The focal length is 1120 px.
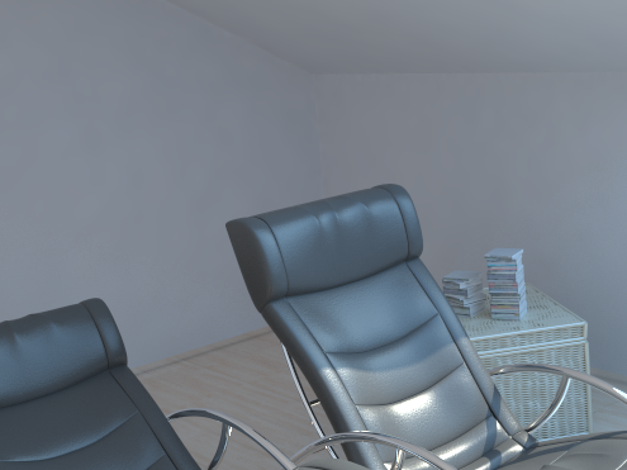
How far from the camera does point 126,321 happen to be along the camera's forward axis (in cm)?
620

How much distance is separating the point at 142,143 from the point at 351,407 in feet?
9.53

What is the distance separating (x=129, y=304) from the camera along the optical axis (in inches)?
244

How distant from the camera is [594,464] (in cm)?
339

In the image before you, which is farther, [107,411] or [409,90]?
[409,90]

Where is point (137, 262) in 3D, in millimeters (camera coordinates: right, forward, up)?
(-968, 6200, -152)

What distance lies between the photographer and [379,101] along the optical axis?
21.0 ft

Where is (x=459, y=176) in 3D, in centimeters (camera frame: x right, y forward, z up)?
(78, 602, 31)

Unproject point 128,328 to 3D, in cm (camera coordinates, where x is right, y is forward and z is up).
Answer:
(-102, 621, -51)

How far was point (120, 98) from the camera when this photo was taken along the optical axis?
6028 millimetres

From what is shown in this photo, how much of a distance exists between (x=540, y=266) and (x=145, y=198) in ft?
7.11

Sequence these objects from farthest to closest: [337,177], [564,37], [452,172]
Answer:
1. [337,177]
2. [452,172]
3. [564,37]

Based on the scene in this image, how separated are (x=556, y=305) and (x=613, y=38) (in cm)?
121

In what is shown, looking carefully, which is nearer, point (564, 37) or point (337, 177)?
point (564, 37)

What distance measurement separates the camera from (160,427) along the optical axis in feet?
12.6

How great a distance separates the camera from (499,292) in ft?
16.0

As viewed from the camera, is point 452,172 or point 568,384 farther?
point 452,172

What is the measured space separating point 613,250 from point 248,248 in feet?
7.39

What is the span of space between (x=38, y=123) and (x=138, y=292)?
3.60 ft

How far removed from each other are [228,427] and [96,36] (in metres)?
2.94

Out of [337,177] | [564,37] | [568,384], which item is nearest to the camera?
[568,384]

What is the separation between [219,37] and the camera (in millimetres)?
6375

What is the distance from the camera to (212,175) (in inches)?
254
